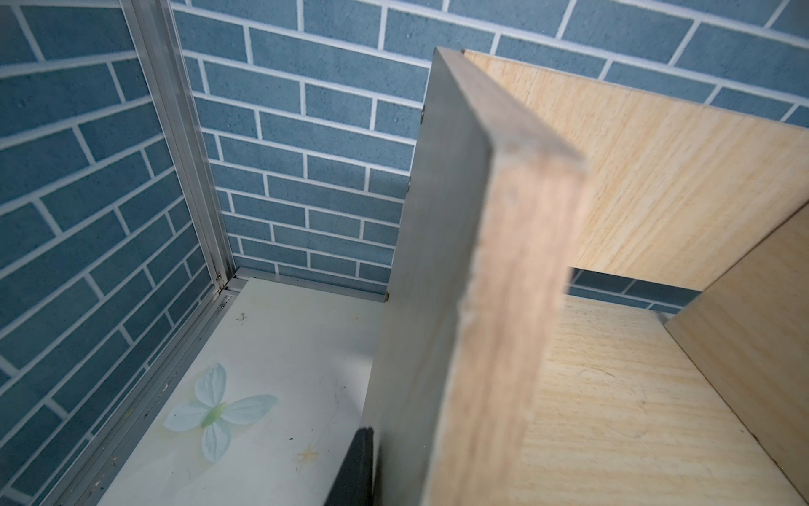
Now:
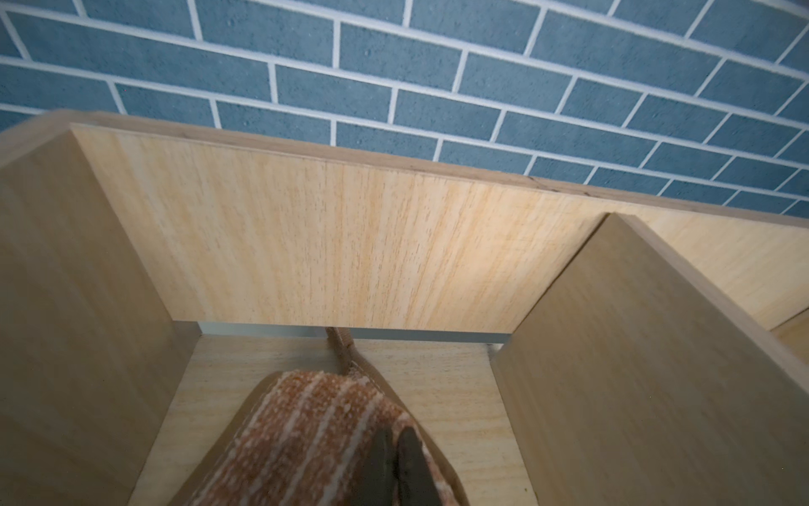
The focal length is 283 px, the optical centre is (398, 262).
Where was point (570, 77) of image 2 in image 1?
[712, 85]
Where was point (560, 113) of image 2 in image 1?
hidden
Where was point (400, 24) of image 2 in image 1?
[552, 34]
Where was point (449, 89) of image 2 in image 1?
hidden
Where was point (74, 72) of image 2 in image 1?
[280, 68]
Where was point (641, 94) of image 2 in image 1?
[787, 106]
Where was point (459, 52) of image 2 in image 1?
[602, 60]
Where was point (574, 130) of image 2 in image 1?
hidden
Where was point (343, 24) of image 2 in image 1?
[502, 34]
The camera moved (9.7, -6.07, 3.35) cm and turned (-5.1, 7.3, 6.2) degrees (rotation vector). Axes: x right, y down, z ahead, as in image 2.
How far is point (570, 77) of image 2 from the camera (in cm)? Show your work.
Same point in image 1: (712, 85)
Lens distortion: small, but non-square pixels can throw off triangulation
Depth by eye ≈ 29.7 cm
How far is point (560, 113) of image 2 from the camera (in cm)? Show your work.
Same point in image 1: hidden, so can't triangulate
Depth by eye ≈ 32.0 cm
